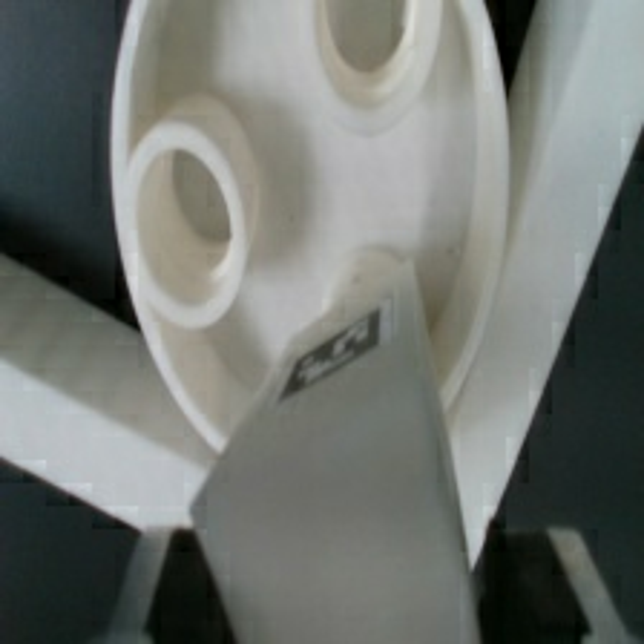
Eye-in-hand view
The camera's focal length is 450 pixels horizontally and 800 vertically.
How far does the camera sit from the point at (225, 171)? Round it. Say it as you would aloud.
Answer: twelve centimetres
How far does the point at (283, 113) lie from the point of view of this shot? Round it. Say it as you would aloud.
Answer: thirteen centimetres
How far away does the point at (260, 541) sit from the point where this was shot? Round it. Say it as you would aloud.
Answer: six centimetres
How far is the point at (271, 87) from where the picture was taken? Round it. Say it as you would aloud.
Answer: thirteen centimetres
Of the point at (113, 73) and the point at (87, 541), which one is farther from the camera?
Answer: the point at (87, 541)
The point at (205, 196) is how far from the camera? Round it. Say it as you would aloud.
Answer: fourteen centimetres
